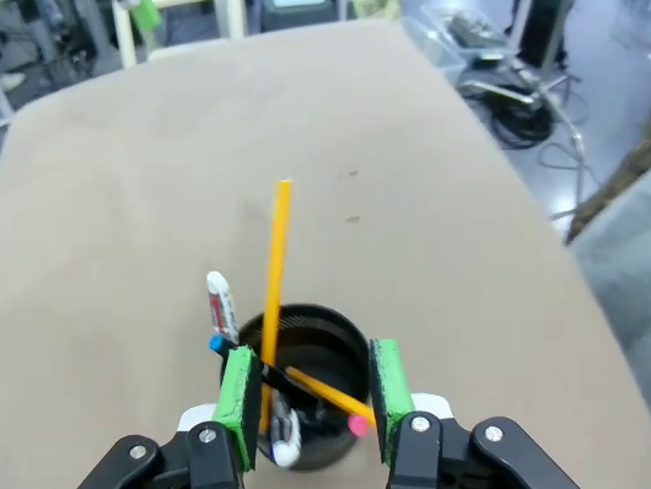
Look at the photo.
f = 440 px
Operator: Now determine: the white-silver pen at 224,306 or the spot at pixel 588,95, which is farther from the camera?
Robot: the spot at pixel 588,95
Operator: Depth to the long yellow-orange pencil at 274,285, please.
Robot: 8.9 in
Operator: Length of the straight line joining the spot at pixel 98,229 and the long yellow-orange pencil at 274,285?
Robot: 10.3 in
Operator: Work out how far the white-silver pen at 224,306 is from the spot at pixel 588,95.
Robot: 92.1 in
Operator: The spot at pixel 344,42 is how far from the spot at pixel 647,305?
Robot: 19.7 in
Operator: hey which is further back, the spot at pixel 344,42 or the spot at pixel 16,26
Robot: the spot at pixel 16,26
Operator: Camera distance of the spot at pixel 485,231?
Robot: 15.5 in
Operator: The spot at pixel 647,305 is how far from the camera?
Robot: 14.8 in
